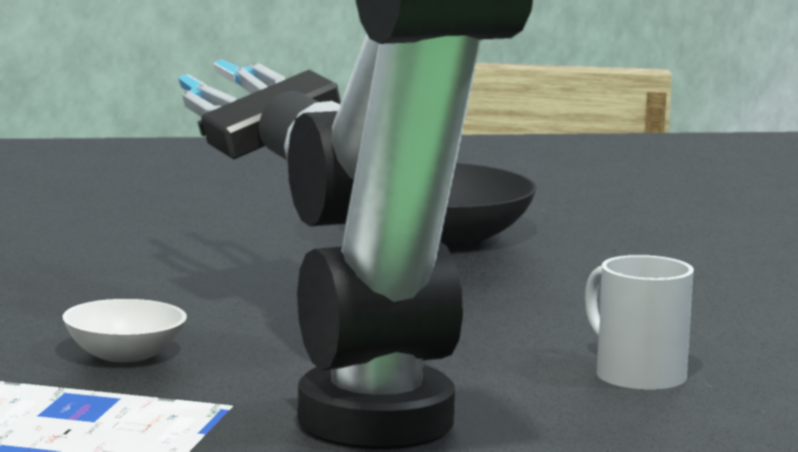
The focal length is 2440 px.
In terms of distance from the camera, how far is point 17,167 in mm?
2624

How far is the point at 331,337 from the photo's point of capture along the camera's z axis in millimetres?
1771

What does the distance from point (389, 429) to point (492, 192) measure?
0.696 metres

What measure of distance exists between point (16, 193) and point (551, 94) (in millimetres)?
1165

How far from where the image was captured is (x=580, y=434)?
1828 millimetres

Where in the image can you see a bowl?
(124,328)

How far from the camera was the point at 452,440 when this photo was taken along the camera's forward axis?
71.14 inches

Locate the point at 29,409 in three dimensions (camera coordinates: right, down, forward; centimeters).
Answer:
(-28.0, 13.9, 184.7)

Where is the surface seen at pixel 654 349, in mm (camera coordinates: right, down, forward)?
(202, 98, 1931)

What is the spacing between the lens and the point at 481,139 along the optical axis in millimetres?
2825

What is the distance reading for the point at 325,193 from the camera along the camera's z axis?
1887 millimetres

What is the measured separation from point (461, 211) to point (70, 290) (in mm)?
378

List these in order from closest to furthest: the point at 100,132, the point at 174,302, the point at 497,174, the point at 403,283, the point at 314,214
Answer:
the point at 403,283, the point at 314,214, the point at 174,302, the point at 497,174, the point at 100,132

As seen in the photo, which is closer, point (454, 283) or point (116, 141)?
point (454, 283)

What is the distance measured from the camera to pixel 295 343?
6.665ft

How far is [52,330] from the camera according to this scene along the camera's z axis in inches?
80.53

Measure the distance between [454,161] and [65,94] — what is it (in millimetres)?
3577

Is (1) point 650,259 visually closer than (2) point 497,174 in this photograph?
Yes
